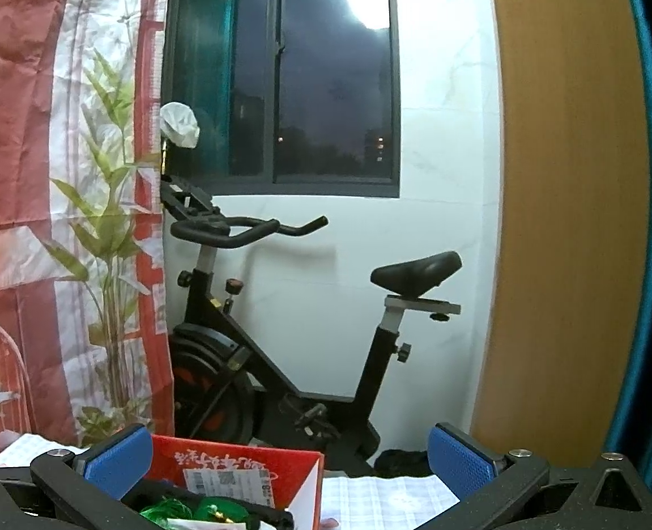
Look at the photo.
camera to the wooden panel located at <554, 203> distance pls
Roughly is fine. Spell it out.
Sixty-six centimetres.
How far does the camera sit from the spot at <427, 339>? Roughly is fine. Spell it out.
One hundred thirty-six centimetres.
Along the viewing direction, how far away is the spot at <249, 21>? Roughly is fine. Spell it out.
One hundred sixty-one centimetres.
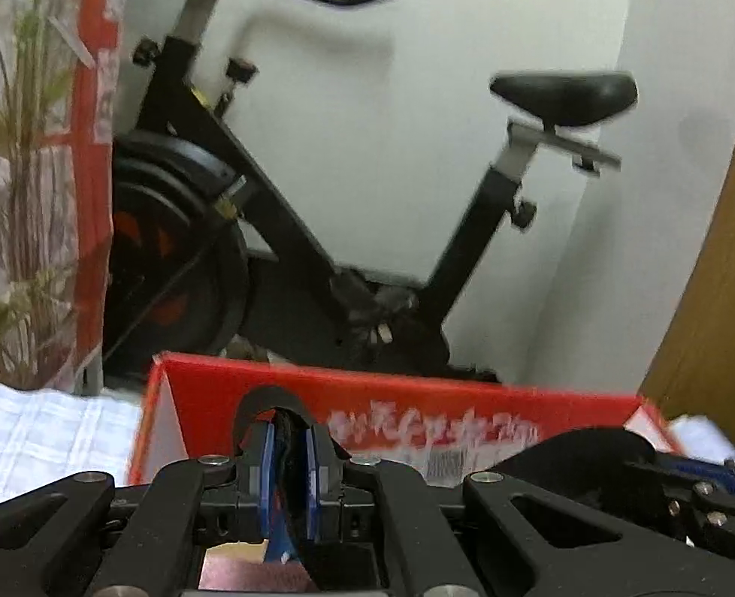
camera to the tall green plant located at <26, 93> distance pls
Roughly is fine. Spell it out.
Fifty-five centimetres.
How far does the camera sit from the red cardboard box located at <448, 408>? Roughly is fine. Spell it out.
Thirty centimetres.
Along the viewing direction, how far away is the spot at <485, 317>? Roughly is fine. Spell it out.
One hundred thirty centimetres.
